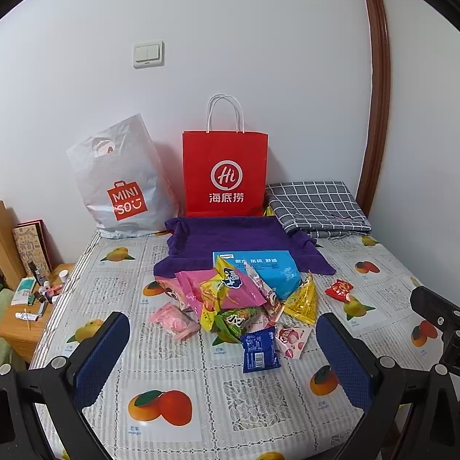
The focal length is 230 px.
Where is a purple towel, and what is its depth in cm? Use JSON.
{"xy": [197, 237], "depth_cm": 59.2}
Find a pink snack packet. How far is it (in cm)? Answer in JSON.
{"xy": [291, 338], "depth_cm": 30.6}
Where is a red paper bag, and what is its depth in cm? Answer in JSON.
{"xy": [223, 164], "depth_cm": 56.0}
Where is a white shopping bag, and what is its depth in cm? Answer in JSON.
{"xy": [124, 186], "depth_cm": 51.1}
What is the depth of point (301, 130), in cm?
63.3
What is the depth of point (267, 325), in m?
0.340
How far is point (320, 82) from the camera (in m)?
0.534
